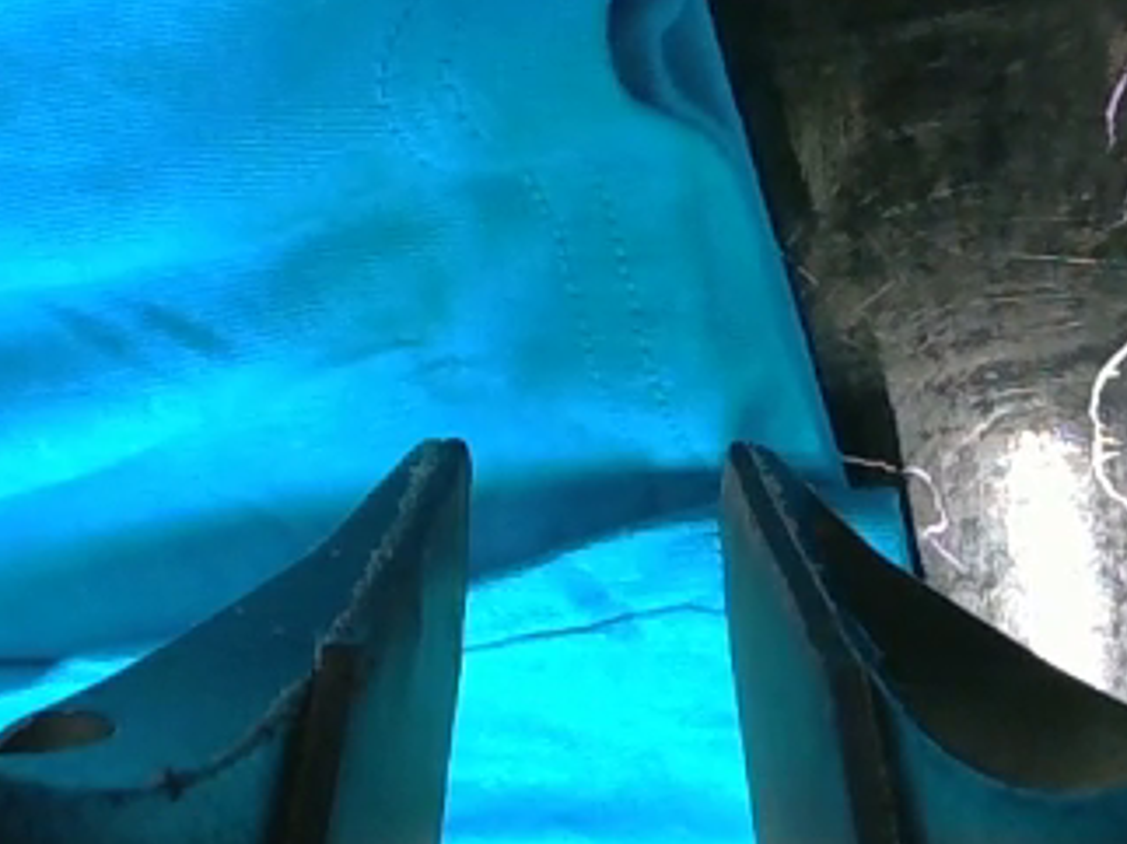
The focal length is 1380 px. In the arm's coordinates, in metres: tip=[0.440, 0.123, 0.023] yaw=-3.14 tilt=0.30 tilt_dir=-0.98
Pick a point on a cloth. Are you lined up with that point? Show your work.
Cloth: at (96, 71)
Going straight down, the gripper lands at: (605, 414)
Offset right in the image ≈ -0.052 m
Offset up in the image ≈ 0.041 m
Image right, in the arm's axes = (cos(yaw), sin(yaw)) = (cos(-3.14), sin(-3.14)) = (-1.000, -0.002)
Image up, in the arm's axes = (-sin(yaw), cos(yaw)) = (0.002, -1.000)
Move = offset right × image right + offset up × image up = -0.052 × (-1.000, -0.002) + 0.041 × (0.002, -1.000) = (0.052, -0.041) m
Goal = tip + move = (0.440, 0.123) + (0.052, -0.041) = (0.492, 0.082) m
Length of the move = √(0.052² + (-0.041)²) = 0.066 m
Lined up (within 0.02 m)? 0.066 ≥ 0.02, so no
